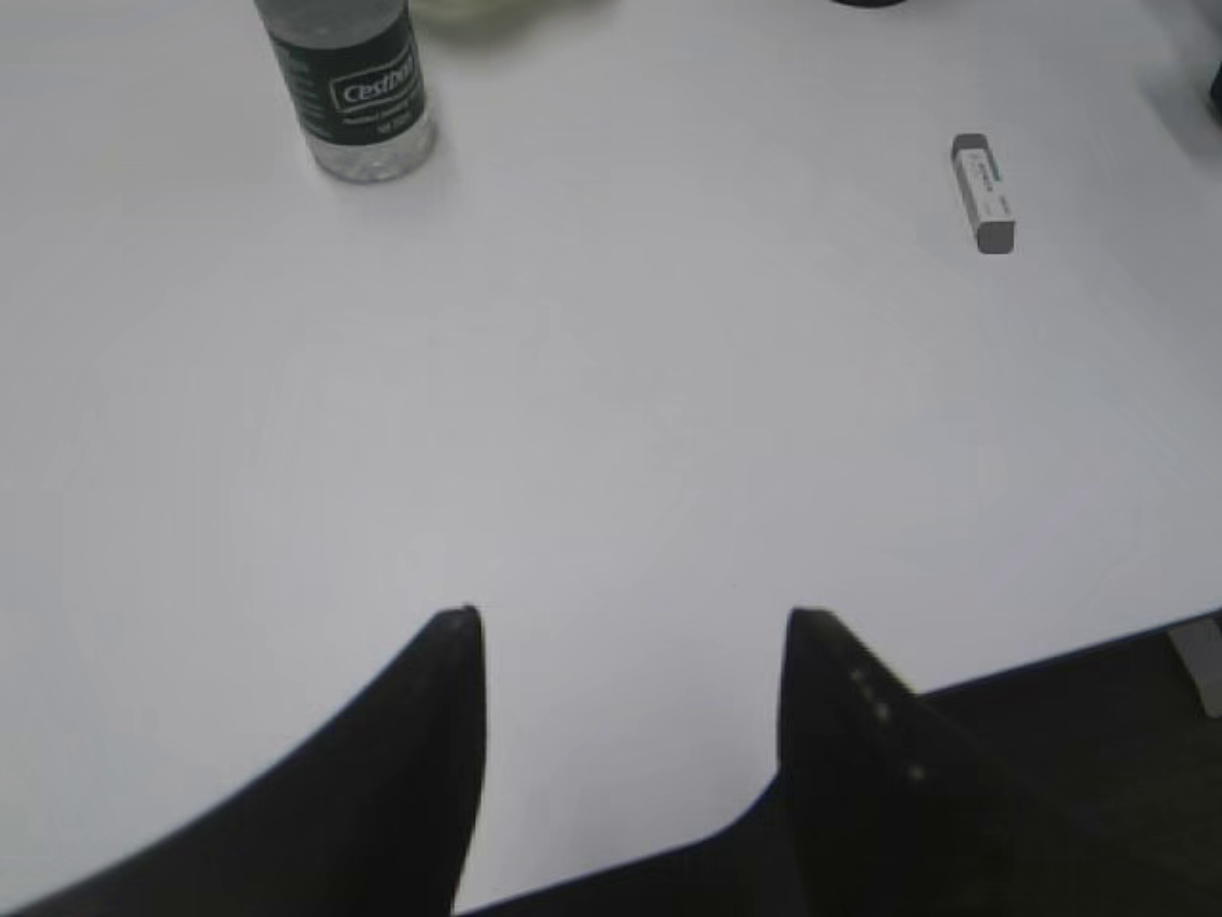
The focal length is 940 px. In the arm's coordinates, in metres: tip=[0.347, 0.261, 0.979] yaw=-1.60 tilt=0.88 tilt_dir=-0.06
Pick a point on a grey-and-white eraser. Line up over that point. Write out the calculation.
Grey-and-white eraser: at (986, 201)
Spot straight below the gripper: (594, 844)
Gap right in the image ~ 0.173 m
Gap up in the image ~ 0.271 m
Image right, in the arm's axes = (cos(yaw), sin(yaw)) = (cos(-1.60), sin(-1.60)) = (-0.029, -1.000)
Image up, in the arm's axes = (-sin(yaw), cos(yaw)) = (1.000, -0.029)
Move = gap right * image right + gap up * image up = 0.173 * (-0.029, -1.000) + 0.271 * (1.000, -0.029) = (0.266, -0.181) m
Target = tip + move = (0.347, 0.261) + (0.266, -0.181) = (0.613, 0.080) m
Length of the move = sqrt(0.266**2 + (-0.181)**2) = 0.322 m
Lined up before moving (within 0.02 m)? 0.322 >= 0.02, so no
